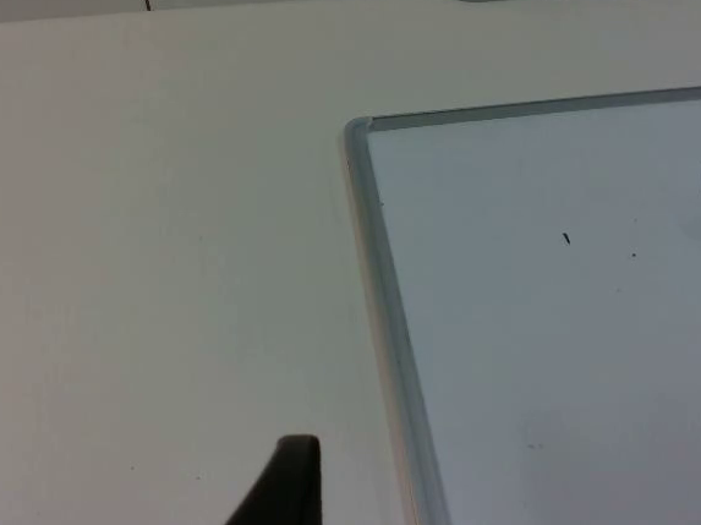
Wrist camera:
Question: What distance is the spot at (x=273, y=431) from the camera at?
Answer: Around 421 millimetres.

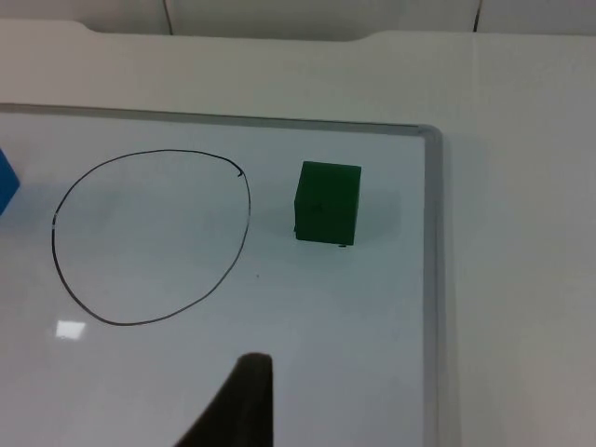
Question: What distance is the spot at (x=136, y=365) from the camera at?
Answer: Around 415 millimetres.

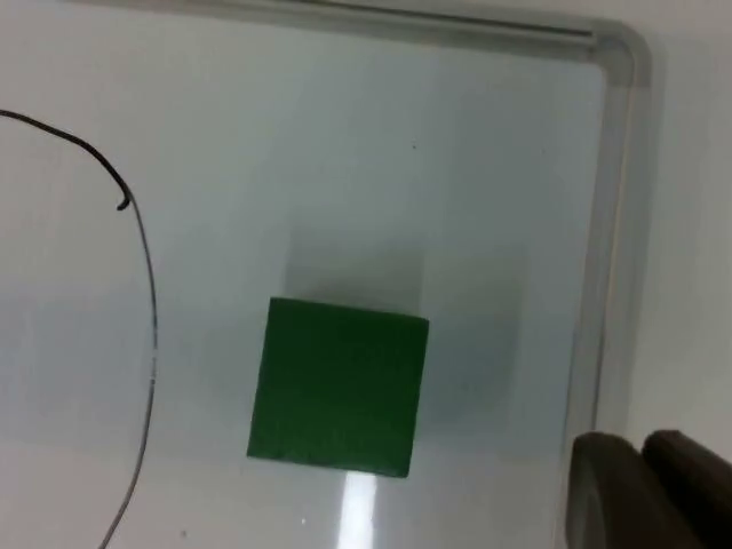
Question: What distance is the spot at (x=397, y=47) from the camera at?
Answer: Around 266 millimetres.

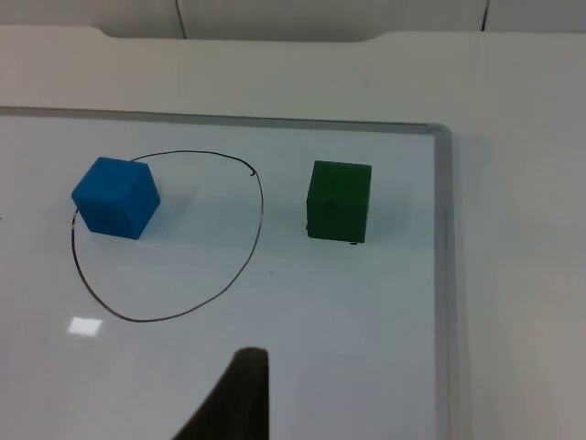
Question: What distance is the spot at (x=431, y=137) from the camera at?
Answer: Around 565 millimetres.

